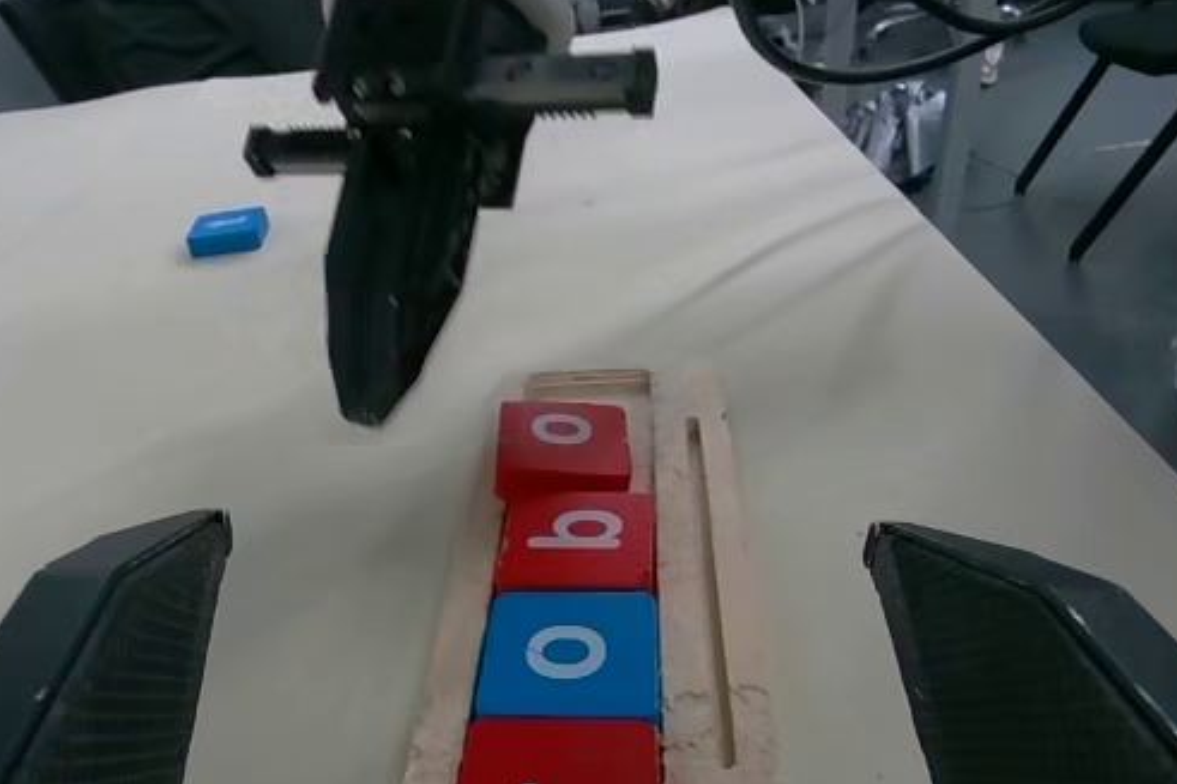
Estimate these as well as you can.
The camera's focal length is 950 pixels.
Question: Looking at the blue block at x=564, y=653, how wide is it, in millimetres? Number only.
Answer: 29

